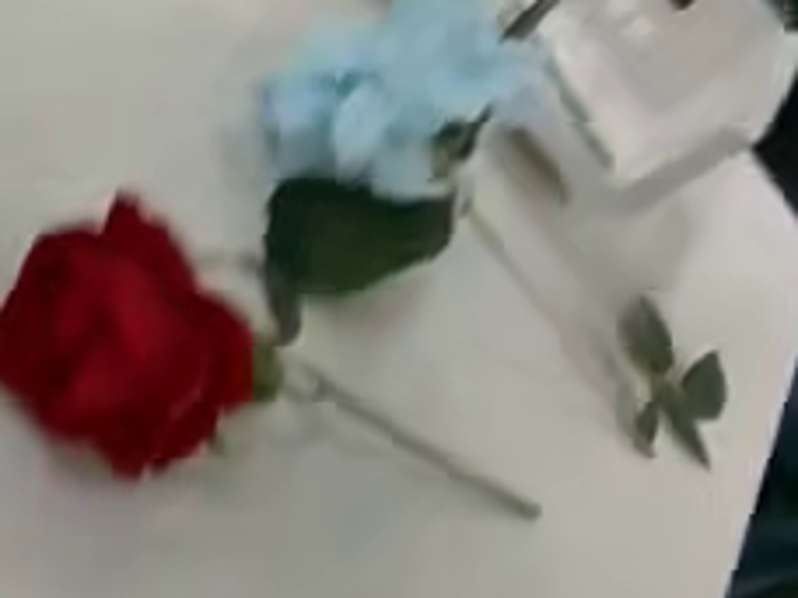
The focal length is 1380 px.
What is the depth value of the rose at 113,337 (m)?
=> 0.433 metres
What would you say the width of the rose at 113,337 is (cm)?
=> 8.6 centimetres
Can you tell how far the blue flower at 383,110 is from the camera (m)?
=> 0.606 metres
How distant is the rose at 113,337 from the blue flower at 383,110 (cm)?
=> 22.7 centimetres
